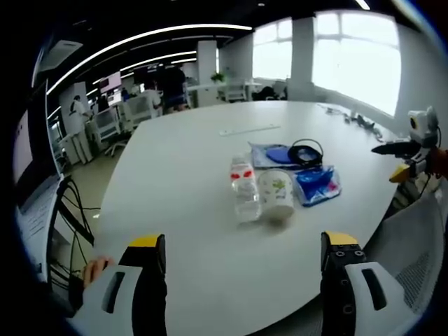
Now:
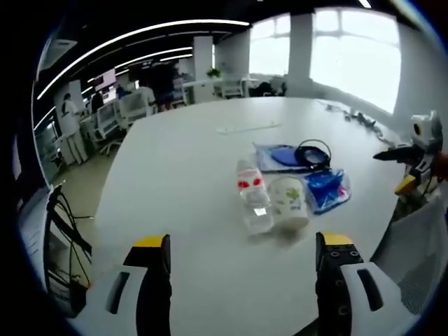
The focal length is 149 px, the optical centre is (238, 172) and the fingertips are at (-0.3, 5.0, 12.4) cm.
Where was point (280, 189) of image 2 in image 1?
[267, 180]
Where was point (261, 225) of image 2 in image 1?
[249, 212]
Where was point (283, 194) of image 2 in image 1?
[269, 185]
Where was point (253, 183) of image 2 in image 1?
[243, 175]
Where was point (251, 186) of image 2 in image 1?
[241, 178]
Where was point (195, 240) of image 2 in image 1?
[190, 228]
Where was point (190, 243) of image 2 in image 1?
[185, 232]
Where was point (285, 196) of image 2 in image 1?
[272, 186]
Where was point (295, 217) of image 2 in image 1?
[280, 205]
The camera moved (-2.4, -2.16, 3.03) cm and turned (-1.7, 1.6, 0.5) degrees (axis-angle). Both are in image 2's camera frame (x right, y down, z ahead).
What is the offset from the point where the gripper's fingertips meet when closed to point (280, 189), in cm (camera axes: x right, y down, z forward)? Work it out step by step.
Match in image 1: (267, 180)
Lens distortion: small
Without the rotation = (267, 180) rotated by (1.7, -1.6, -0.5) degrees = (263, 175)
Disparity in x = 263 − 280 = -17 px
Pixels from centre = 263 − 238 = 25 px
Depth = (focal length × move right − pixels from centre × move ahead) / disparity = (149 × (-2.4) − 25 × 3.03) / (-17) = (-357.6 − 75.75) / (-17) = -433.35 / (-17) = 25.5 cm
Right of the camera ≈ 7.4 cm
Down from the camera ≈ 3.0 cm
From the fingertips = (right, down, depth) − fingertips = (7.4, 3.0, 25.5) − (-0.3, 5.0, 12.4) = (7.7, -2.0, 13.1) cm
If I closed now, would that point be between the fingertips? no
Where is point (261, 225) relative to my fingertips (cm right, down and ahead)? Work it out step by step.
Match in image 1: (249, 212)
Lens distortion: too large to triangulate
Depth ≈ 23.3 cm
Right of the camera ≈ 3.7 cm
Down from the camera ≈ 8.6 cm
From the fingertips = (right, down, depth) − fingertips = (3.7, 8.6, 23.3) − (-0.3, 5.0, 12.4) = (4.0, 3.6, 10.9) cm
If I closed now, would that point be between the fingertips? no
